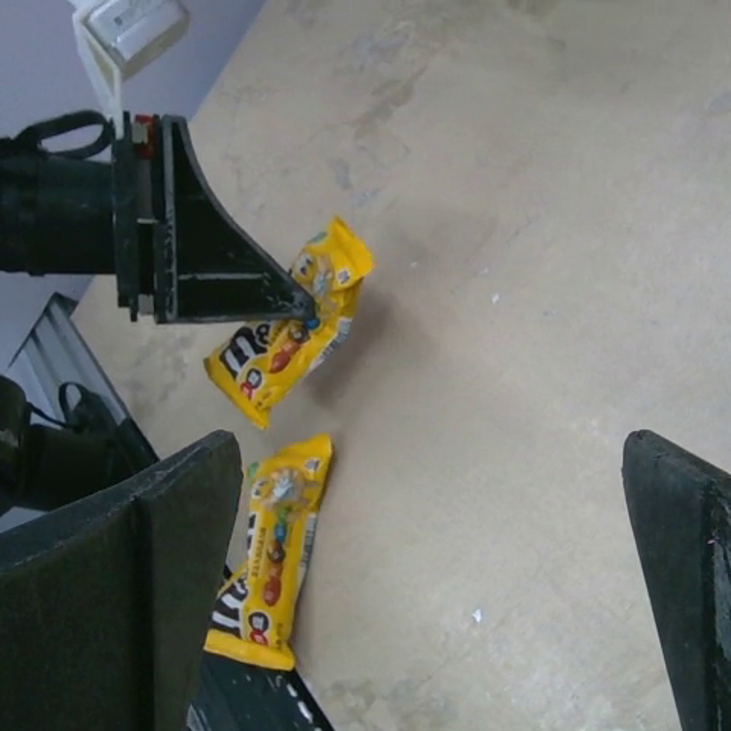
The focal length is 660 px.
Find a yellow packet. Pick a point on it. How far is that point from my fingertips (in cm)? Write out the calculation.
Where the fingertips would meet: pixel (431, 444), depth ~ 15.0 cm
Yellow packet: pixel (280, 349), depth ~ 37.3 cm
Ahead = object depth - fingertip depth = 37.3 - 15.0 = 22.3 cm
Right of the fingertips ~ -8.7 cm
Down from the fingertips ~ -3.0 cm
Straight-line distance = sqrt(ahead**2 + right**2 + down**2) = sqrt(22.3**2 + (-8.7)**2 + (-3.0)**2) = 24.1 cm
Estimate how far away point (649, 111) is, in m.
0.348
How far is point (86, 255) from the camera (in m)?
0.307
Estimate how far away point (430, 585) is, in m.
0.329
